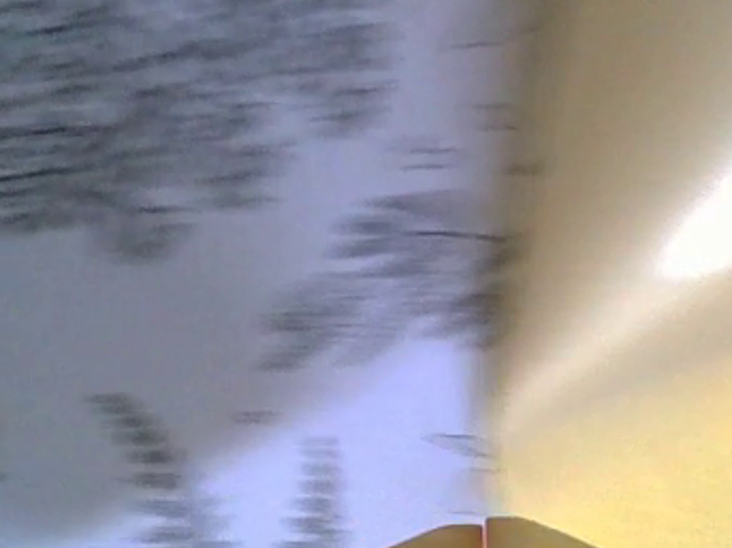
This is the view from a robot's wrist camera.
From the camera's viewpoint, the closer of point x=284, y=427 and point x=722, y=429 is point x=284, y=427.
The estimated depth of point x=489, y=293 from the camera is 11.8 centimeters.
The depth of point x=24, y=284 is 9.0 centimeters.
